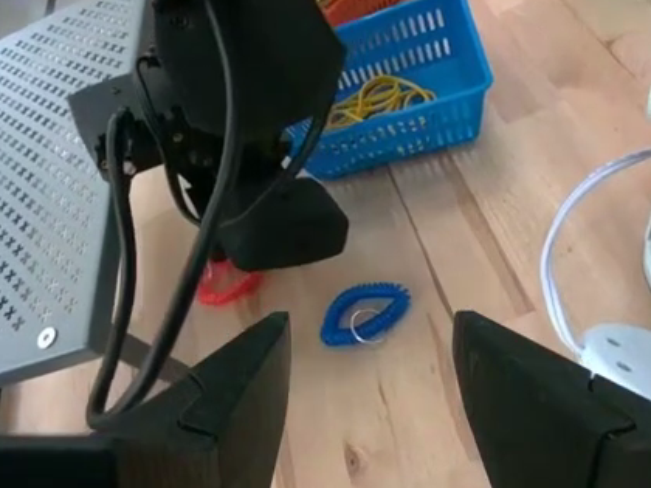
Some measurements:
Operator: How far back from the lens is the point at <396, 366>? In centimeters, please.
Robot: 29.8
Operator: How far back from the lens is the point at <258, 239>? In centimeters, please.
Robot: 23.7
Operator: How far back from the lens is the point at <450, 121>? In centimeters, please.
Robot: 33.2
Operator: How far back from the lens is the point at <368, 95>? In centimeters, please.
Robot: 40.5
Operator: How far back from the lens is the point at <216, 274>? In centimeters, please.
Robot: 38.3
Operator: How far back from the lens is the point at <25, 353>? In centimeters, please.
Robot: 22.1
